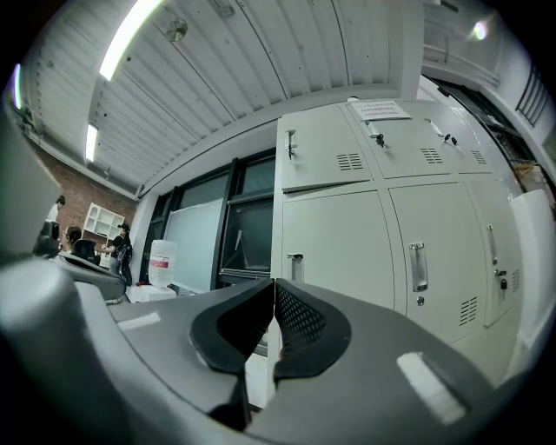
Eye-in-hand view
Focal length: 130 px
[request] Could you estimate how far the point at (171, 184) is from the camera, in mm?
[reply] roughly 2228 mm
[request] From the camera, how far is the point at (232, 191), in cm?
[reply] roughly 154.7 cm
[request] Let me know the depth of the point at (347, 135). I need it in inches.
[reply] roughly 14.5 in
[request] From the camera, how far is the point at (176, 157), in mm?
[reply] roughly 1918 mm
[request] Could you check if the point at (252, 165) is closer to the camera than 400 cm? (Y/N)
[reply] Y
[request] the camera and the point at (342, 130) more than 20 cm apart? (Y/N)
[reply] Y
